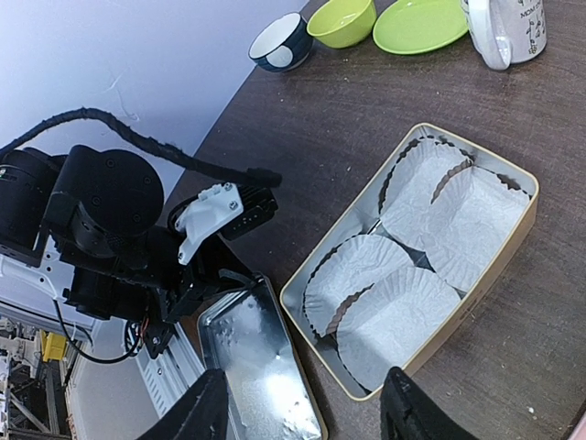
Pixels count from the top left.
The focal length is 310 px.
Of the two, the spot at pixel <320, 181> and the spot at pixel <244, 215>, which one is farther back? -> That's the spot at pixel <320, 181>.
The spot at pixel <204, 335> and the spot at pixel <393, 303>: which one is nearer to the camera? -> The spot at pixel <393, 303>, I think.
Find the real distance, not the image one, between the spot at pixel <393, 303> and the spot at pixel <105, 186>. I need it in cm. -> About 21.8 cm apart.
Is it more than 30 cm from the camera to the spot at pixel <105, 186>? Answer yes or no. -> No
What's the distance to the spot at pixel <184, 117> from the camera position? I need it in cm. -> About 60.3 cm from the camera.
distance from camera to the spot at pixel <422, 366>? I need it in cm. -> Depth: 20.3 cm.
